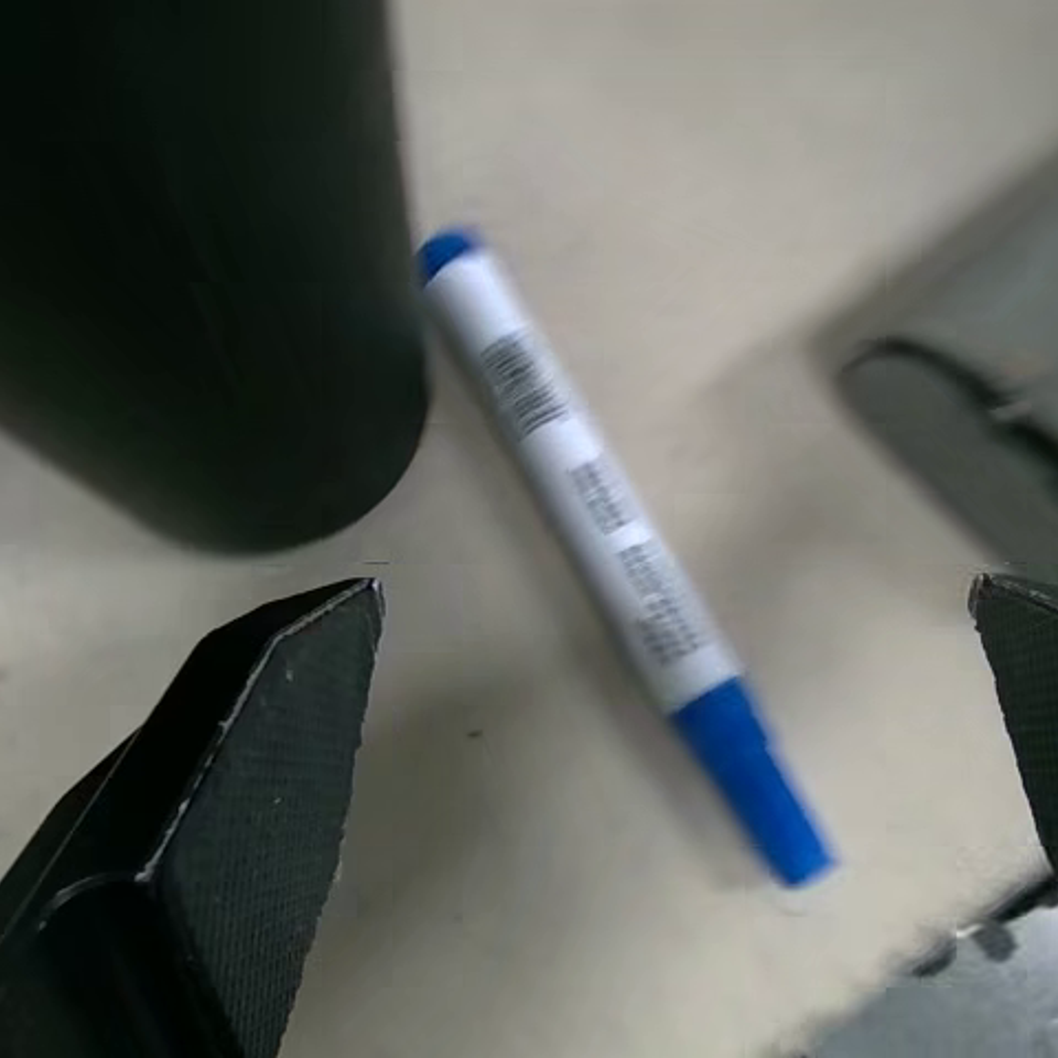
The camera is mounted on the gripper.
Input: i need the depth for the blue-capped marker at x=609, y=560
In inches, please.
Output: ~5.8 in.
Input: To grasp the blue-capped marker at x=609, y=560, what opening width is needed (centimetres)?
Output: ~1.5 cm.
